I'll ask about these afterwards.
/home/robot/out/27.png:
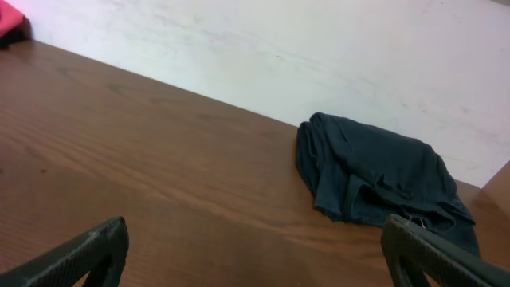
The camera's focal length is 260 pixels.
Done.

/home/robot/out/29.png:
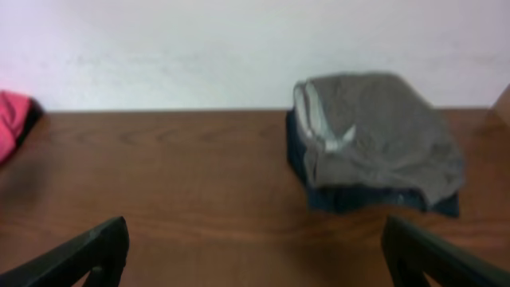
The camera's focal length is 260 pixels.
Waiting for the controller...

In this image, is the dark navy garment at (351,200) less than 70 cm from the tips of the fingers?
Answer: yes
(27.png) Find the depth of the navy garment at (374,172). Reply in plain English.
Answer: The camera is 37.0 cm from the navy garment at (374,172).
